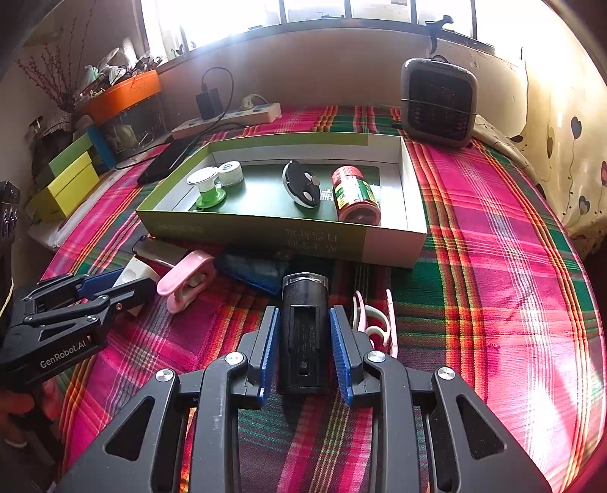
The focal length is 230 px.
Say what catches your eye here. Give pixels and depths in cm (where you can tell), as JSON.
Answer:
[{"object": "orange bin", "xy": [125, 95]}, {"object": "small white round container", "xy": [232, 173], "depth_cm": 23.5}, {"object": "red bottle", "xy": [357, 195], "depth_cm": 15.7}, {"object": "grey heater", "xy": [438, 102], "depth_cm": 23.6}, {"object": "plaid cloth", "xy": [493, 266], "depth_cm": 14.0}, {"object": "blue pouch", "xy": [254, 271], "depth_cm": 14.8}]

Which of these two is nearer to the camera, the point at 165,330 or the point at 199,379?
the point at 199,379

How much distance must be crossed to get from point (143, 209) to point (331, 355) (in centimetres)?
20.9

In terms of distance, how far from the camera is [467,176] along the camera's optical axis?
225mm

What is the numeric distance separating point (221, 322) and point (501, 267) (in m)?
0.216

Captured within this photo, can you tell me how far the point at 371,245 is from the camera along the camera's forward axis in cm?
14.3

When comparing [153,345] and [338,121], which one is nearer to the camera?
[153,345]

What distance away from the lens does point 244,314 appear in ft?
0.469

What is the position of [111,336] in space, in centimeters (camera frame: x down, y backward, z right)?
(6.8, -13.6, -15.7)

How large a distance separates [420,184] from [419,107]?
5.91 inches

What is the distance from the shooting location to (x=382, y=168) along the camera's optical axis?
0.232 m

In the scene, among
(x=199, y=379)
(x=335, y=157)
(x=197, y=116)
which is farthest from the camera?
(x=197, y=116)

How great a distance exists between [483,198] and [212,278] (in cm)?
27.4

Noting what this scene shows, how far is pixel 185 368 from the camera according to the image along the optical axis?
0.121 meters

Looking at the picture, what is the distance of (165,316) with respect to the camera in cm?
14.7

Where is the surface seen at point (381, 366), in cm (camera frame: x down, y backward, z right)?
(4.0, -7.3, 2.8)

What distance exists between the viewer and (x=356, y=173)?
179 mm

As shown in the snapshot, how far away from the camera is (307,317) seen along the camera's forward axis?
4.40 inches
